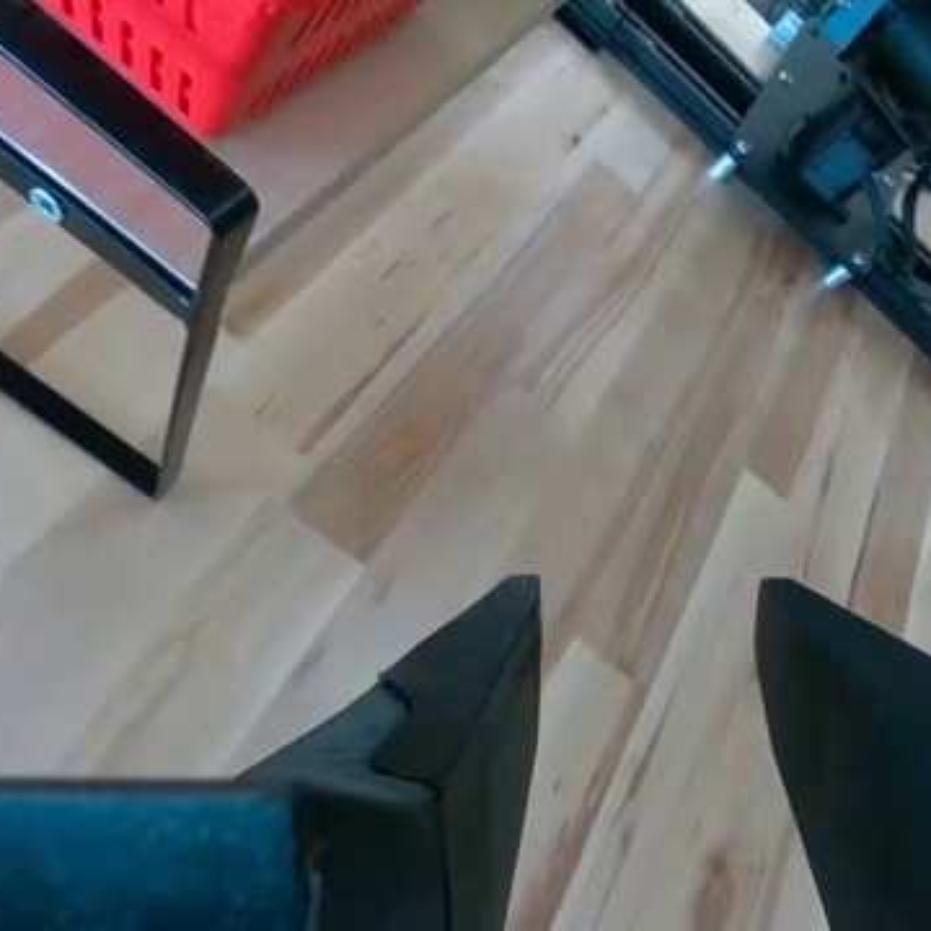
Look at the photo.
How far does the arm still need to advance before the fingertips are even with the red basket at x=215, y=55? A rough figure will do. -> 8 centimetres.
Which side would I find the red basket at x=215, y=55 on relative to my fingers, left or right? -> Left.
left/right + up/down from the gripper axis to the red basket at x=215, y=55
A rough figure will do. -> Left by 8 centimetres, up by 8 centimetres.
